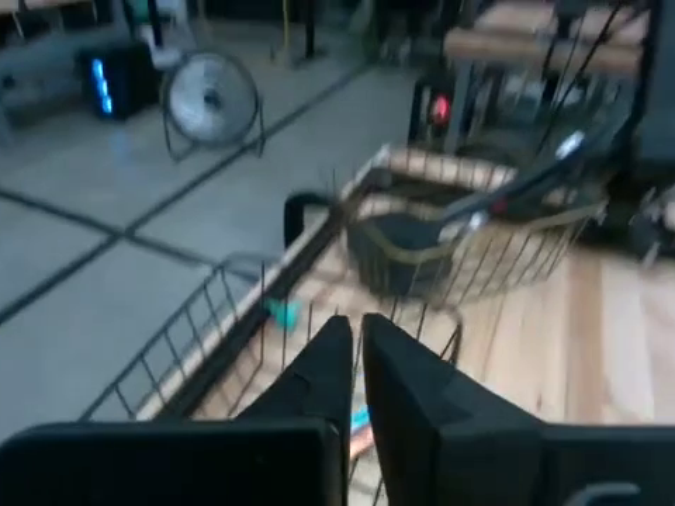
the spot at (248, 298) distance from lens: 1.8ft
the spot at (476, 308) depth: 1.9ft
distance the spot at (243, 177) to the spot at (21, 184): 4.3ft
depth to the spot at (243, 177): 9.1ft
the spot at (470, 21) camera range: 7.0ft
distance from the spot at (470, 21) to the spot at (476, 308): 6.6ft
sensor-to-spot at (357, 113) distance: 12.1ft
